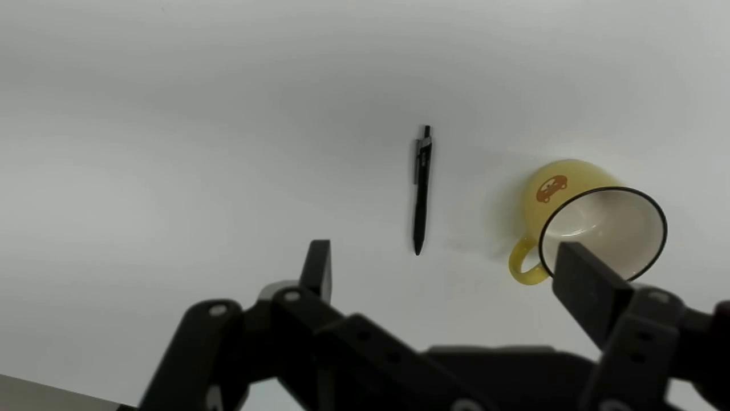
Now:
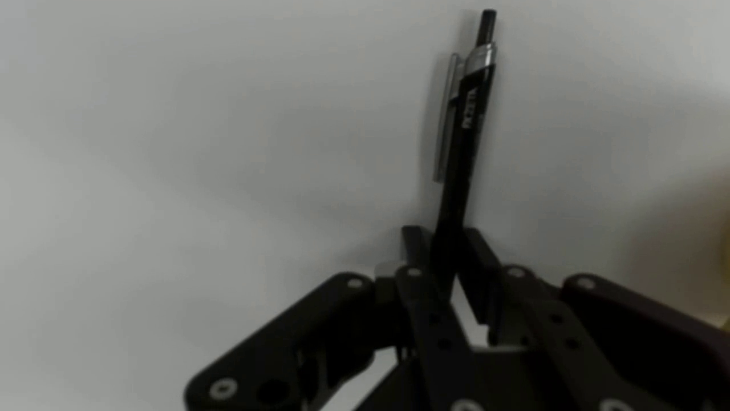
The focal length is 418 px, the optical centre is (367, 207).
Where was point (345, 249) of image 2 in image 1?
[379, 213]
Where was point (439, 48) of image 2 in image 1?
[411, 137]
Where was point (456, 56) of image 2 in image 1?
[418, 140]
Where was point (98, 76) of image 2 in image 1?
[285, 152]
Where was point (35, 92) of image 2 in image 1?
[262, 158]
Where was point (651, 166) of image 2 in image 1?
[498, 176]
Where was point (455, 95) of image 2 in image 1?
[418, 153]
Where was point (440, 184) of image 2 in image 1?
[416, 185]
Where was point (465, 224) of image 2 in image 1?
[427, 203]
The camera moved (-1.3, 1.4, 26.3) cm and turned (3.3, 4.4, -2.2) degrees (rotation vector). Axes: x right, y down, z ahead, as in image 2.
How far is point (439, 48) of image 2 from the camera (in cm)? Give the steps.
In image 1: (411, 137)
Lens distortion: small
Without the rotation = (411, 137) rotated by (-3.3, -4.4, 2.2) degrees = (381, 163)
Disparity in y = 163 - 48 = 115 px
Pixels from centre = 163 - 207 = -44 px
Depth = (focal length × move down - pixels from centre × move ahead) / disparity = (418 × 1.4 - (-44) × 26.3) / 115 = (585.2 - (-1157.2)) / 115 = 1742.4 / 115 = 15.2 cm
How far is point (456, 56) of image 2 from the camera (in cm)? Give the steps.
In image 1: (418, 140)
Lens distortion: small
Without the rotation = (418, 140) rotated by (-3.3, -4.4, 2.2) degrees = (387, 166)
Disparity in y = 166 - 56 = 110 px
Pixels from centre = 166 - 207 = -41 px
Depth = (focal length × move down - pixels from centre × move ahead) / disparity = (418 × 1.4 - (-41) × 26.3) / 110 = (585.2 - (-1078.3)) / 110 = 1663.5 / 110 = 15.1 cm
